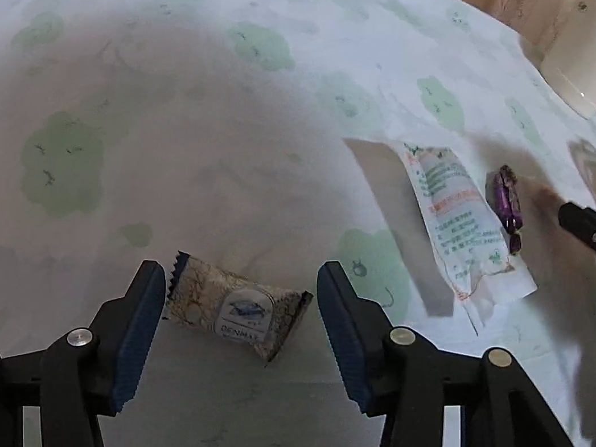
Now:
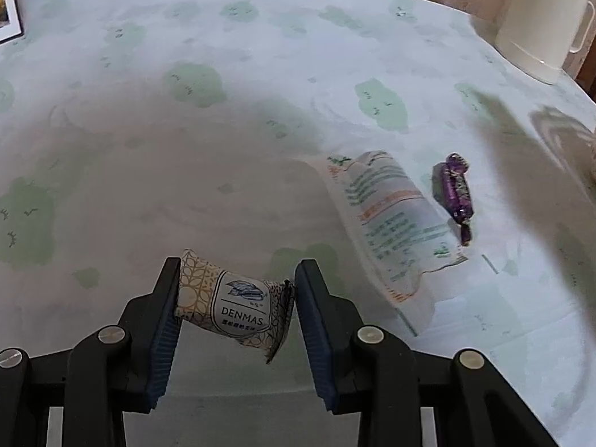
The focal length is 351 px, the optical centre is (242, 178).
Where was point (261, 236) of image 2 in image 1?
[330, 213]
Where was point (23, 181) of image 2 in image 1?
[67, 117]
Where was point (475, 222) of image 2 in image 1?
[523, 234]
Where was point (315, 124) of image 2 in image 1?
[381, 110]
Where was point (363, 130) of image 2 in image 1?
[425, 124]
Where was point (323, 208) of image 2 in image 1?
[390, 195]
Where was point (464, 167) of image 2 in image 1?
[513, 180]
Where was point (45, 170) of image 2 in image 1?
[93, 108]
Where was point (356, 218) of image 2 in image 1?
[427, 209]
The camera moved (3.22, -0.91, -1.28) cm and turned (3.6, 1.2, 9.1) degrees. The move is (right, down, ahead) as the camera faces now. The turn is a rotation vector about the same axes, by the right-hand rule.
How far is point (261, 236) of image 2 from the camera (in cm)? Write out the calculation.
Match in image 1: (330, 213)
Lens distortion: small
With the camera's turn undone = (330, 213) rotated by (-3.6, -1.2, -9.1) degrees = (329, 221)
Parallax in x = 329 - 261 = 68 px
Pixels from centre = 329 - 242 = 87 px
Depth = (focal length * move right - pixels from centre * move ahead) / parallax = (351 * 3.22 - 87 * (-1.28)) / 68 = (1130.22 - (-111.36)) / 68 = 1241.58 / 68 = 18.3 cm
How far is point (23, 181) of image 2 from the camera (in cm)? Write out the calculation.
Match in image 1: (67, 117)
Lens distortion: too large to triangulate
Depth ≈ 19.2 cm
